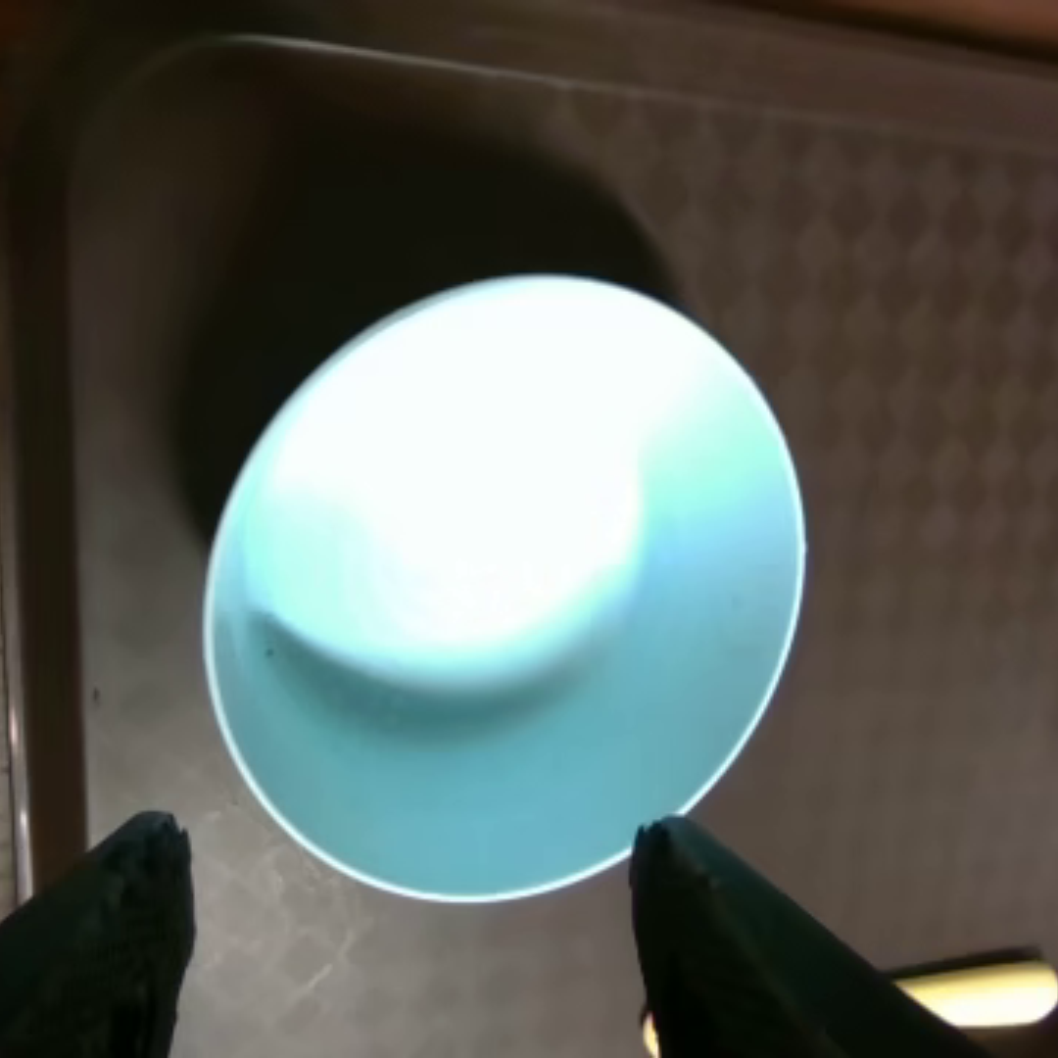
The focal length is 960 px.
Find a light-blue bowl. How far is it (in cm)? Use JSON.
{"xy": [465, 762], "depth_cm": 21.5}
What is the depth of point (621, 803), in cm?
20.1
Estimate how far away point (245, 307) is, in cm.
19.4
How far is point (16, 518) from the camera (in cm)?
19.1
